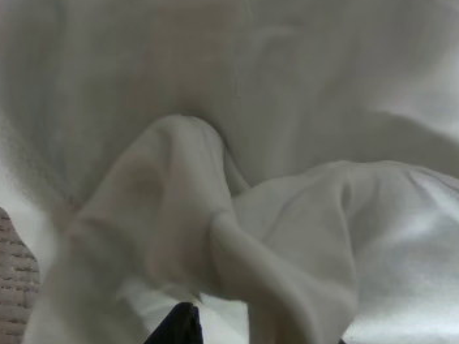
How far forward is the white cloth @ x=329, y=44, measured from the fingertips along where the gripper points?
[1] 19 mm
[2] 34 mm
2

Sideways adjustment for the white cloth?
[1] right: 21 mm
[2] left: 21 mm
1

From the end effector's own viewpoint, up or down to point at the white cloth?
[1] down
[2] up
2

